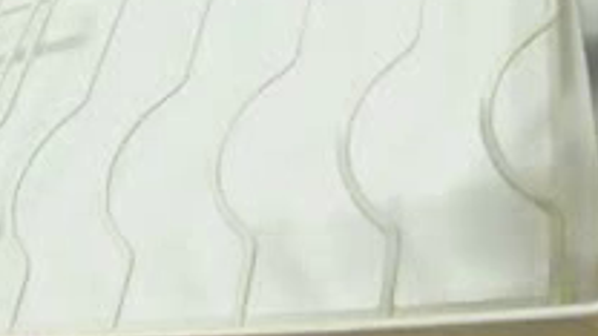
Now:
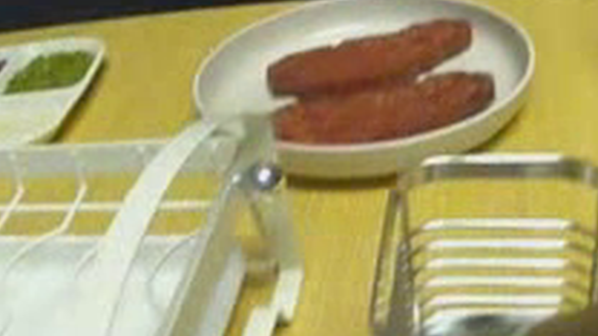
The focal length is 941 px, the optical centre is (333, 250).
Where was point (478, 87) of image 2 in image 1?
out of view
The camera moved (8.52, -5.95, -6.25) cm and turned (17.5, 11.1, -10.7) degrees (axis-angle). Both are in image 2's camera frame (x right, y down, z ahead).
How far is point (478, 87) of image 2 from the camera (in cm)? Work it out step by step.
In image 1: out of view, so can't triangulate
Depth by eye ≈ 51.8 cm
